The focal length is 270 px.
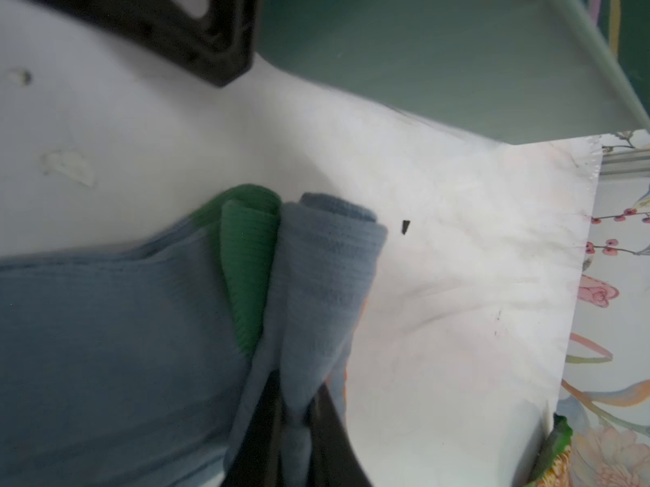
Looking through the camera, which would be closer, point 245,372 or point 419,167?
point 245,372

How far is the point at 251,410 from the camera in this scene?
8.8 cm

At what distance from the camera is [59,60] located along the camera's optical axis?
0.066m

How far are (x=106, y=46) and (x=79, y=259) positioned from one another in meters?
0.060

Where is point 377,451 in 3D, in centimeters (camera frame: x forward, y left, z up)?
(17.5, -3.0, -11.7)

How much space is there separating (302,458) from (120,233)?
8.2 cm

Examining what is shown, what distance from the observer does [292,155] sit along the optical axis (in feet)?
0.392

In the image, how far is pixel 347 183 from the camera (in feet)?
0.469

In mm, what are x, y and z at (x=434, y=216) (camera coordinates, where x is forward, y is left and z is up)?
(200, -75, 18)

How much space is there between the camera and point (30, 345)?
0.065 metres

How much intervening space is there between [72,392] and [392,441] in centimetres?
17.8

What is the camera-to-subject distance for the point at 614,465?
0.439 meters

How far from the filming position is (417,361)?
0.198 meters

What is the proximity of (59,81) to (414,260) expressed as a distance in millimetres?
187

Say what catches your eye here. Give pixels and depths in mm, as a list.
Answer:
- socks (81, 337): 72 mm

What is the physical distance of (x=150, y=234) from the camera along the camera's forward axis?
0.279 feet

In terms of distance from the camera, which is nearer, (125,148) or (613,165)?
(125,148)

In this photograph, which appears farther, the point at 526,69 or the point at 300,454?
the point at 526,69
